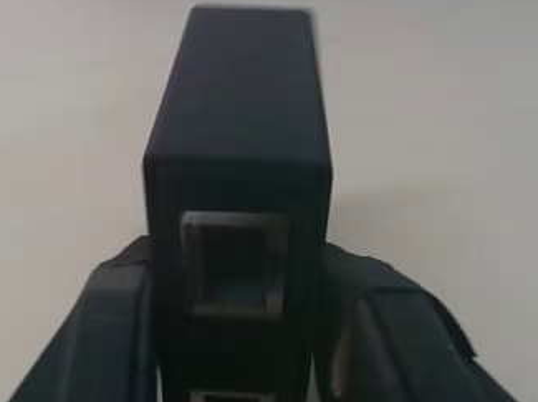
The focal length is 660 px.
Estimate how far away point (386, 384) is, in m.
0.063
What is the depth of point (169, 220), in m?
0.074
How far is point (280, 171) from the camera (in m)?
0.069
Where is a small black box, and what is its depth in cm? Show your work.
Position in the image: (239, 166)
Opposite edges: (151, 245), (321, 245)
Size in the image = 321 - 151 = 170 px
Actual size: about 1.9 cm
Distance from the camera = focal length * actual size / size in the image = 660 * 1.9 / 170 = 7.4 cm
